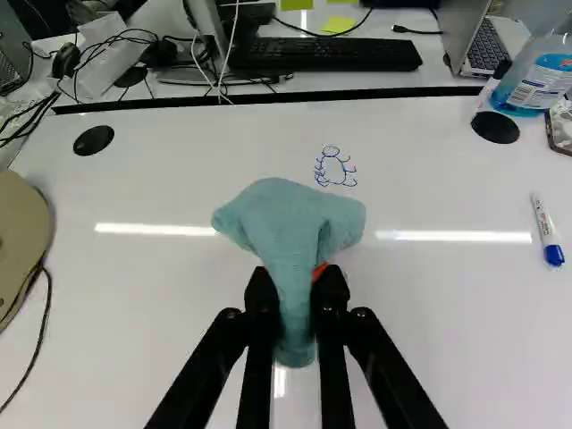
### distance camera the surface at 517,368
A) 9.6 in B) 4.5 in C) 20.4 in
A

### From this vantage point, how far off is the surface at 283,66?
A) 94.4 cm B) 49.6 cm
B

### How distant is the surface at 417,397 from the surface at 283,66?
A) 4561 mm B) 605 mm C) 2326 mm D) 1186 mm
B

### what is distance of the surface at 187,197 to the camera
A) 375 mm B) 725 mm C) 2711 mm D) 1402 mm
A

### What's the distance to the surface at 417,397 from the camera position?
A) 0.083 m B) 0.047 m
A

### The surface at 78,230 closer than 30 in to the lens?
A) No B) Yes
B

